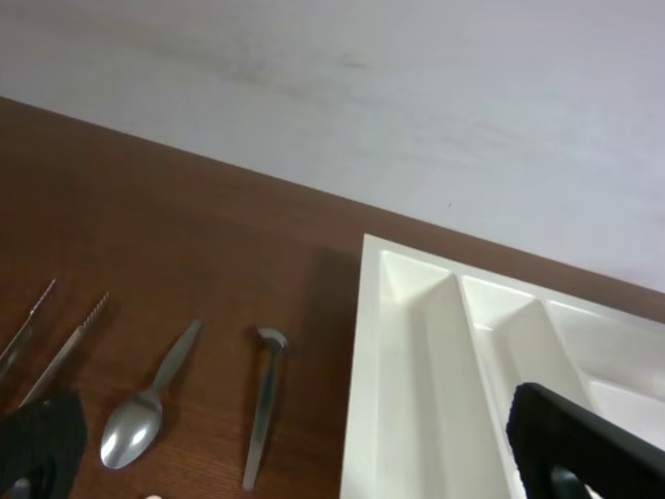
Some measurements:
Q: If the photo were cut vertically halfway between the short metal utensil seen at [276, 341] and the spoon seen at [135, 420], would the spoon seen at [135, 420] be on the left or right piece?
A: left
Q: From the camera's viewpoint, should the spoon seen at [135, 420] be moved left or right to close the sideways gap to the short metal utensil seen at [276, 341]?
A: right
